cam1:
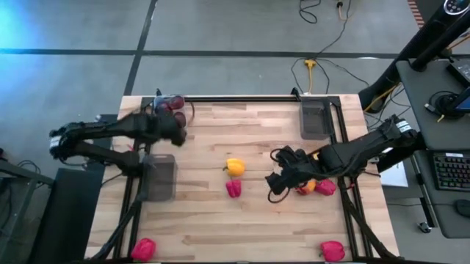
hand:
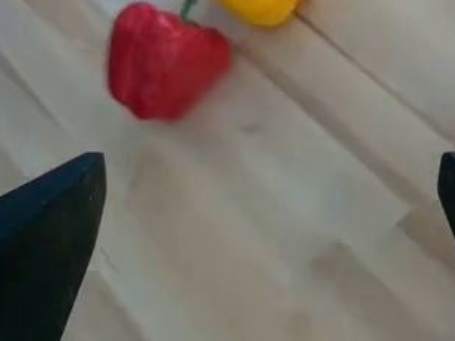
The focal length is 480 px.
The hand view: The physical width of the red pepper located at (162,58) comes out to 6.9 cm.
